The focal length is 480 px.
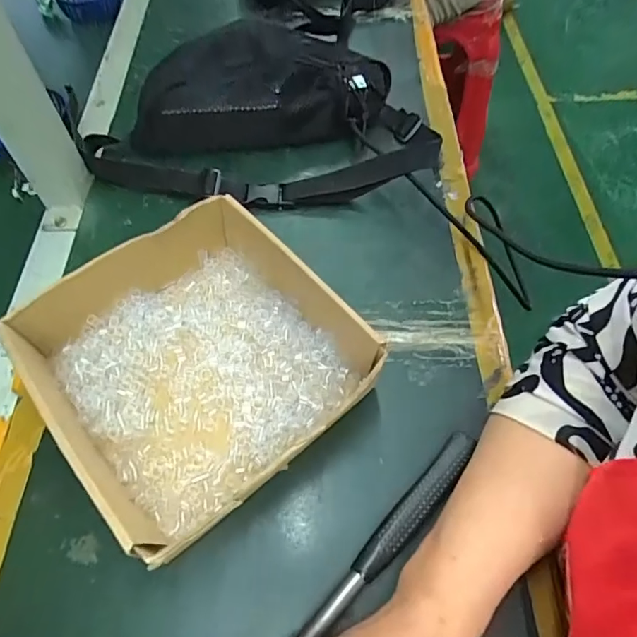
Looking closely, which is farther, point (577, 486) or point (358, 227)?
point (358, 227)

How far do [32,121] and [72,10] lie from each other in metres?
0.329

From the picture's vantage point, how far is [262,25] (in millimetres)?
497

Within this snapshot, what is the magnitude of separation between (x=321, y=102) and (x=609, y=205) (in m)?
1.266

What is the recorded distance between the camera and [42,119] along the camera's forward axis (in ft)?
1.357

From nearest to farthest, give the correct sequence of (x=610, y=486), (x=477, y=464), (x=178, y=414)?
(x=610, y=486), (x=477, y=464), (x=178, y=414)

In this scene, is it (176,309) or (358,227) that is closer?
(176,309)

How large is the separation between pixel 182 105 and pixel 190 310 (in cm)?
21.7

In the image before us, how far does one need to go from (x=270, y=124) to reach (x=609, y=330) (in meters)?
0.370

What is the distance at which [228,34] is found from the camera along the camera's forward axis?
0.475 meters

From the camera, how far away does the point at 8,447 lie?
0.353 metres

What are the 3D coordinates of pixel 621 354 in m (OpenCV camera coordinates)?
(0.188, 0.022, 0.303)

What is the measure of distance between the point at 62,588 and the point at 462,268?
16.00 inches

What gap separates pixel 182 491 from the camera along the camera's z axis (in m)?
0.336

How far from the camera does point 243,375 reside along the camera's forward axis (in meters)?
0.380

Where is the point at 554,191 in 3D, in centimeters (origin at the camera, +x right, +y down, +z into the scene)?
(71.5, -38.5, 149.2)

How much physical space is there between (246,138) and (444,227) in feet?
0.744

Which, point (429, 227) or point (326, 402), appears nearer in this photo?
point (326, 402)

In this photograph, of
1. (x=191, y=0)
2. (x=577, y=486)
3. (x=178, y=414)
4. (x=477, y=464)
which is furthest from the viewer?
(x=191, y=0)

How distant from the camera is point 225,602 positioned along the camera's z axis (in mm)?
309

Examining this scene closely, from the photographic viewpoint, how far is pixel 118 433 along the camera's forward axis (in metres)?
0.352

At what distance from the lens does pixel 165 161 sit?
0.508 meters

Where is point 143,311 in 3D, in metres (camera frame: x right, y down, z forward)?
(-0.146, -0.005, 0.399)
